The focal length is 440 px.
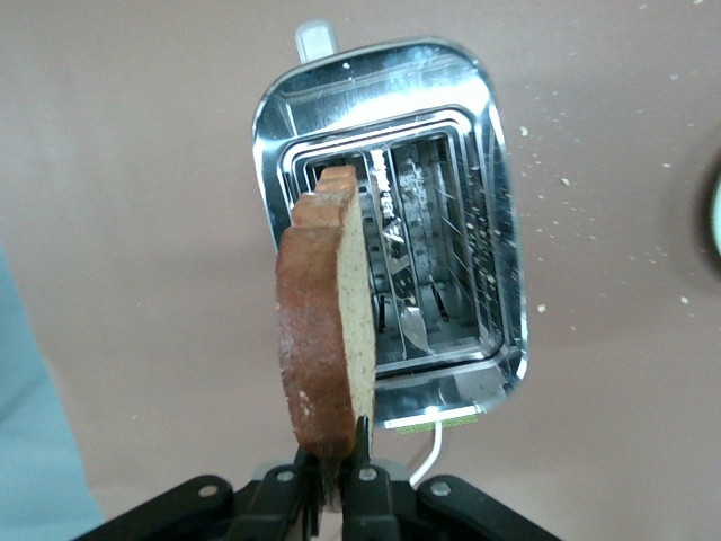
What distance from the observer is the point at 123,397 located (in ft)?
1.691

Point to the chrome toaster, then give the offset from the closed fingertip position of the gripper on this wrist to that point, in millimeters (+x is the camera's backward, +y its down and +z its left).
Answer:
(495, 225), offset (-102, -92, -90)

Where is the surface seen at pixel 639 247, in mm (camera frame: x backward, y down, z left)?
(-448, -29, -285)

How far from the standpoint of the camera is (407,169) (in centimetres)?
26.6

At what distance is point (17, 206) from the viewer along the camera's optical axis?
0.457 meters

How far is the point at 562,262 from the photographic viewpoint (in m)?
0.455

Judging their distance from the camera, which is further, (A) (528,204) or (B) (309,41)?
(A) (528,204)

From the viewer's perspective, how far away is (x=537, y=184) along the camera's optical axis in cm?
43.5

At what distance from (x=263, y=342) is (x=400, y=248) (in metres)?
0.269

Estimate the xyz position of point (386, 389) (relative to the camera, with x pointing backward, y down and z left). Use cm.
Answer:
(-29.9, 7.8, -1.6)

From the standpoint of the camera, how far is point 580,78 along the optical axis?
408 mm

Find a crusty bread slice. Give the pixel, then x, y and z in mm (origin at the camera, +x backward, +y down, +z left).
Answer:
(327,327), at (-109, 13, 9)

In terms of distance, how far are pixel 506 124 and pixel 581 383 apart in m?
0.299

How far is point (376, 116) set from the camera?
0.820 ft

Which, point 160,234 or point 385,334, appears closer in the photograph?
point 385,334

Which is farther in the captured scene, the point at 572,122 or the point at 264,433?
the point at 264,433

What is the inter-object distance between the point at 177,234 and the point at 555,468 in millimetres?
514

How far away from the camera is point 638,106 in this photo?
16.22 inches

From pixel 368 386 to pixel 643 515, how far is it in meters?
0.575
